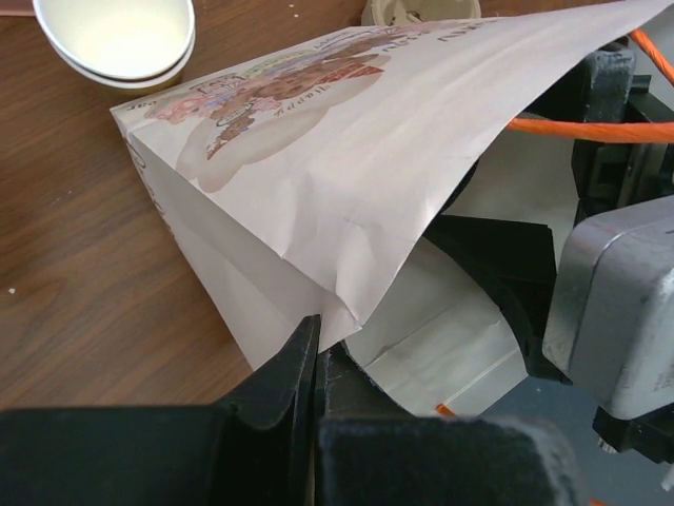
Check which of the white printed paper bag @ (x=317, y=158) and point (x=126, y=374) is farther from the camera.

Point (x=126, y=374), I'd say.

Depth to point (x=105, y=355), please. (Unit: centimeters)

Around 32.9 cm.

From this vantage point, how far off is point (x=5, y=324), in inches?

12.1 in.

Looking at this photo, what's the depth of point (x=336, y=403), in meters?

It's roughly 0.076 m from the lens.

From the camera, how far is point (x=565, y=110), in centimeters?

Roughly 14.0 cm from the viewpoint.

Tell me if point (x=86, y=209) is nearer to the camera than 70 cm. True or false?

true

